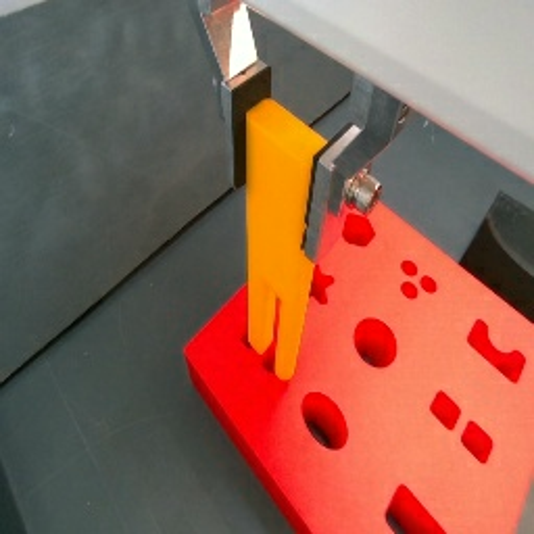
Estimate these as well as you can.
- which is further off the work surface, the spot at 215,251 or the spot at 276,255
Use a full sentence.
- Of the spot at 215,251 and the spot at 276,255, the spot at 276,255 is higher.
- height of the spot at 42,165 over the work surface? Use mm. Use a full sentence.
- Measured up from the work surface, the spot at 42,165 is at 93 millimeters.
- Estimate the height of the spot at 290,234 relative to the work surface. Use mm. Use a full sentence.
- Relative to the work surface, the height of the spot at 290,234 is 181 millimeters.
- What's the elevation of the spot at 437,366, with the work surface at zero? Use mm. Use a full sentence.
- The spot at 437,366 is 50 millimeters above the work surface.
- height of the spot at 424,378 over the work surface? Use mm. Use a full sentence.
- Measured up from the work surface, the spot at 424,378 is at 50 millimeters.
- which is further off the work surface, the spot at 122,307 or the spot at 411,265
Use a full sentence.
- Of the spot at 122,307 and the spot at 411,265, the spot at 411,265 is higher.
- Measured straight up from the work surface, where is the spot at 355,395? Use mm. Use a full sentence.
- Measured up from the work surface, the spot at 355,395 is at 50 millimeters.
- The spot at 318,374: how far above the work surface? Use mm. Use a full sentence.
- The spot at 318,374 is 50 millimeters above the work surface.
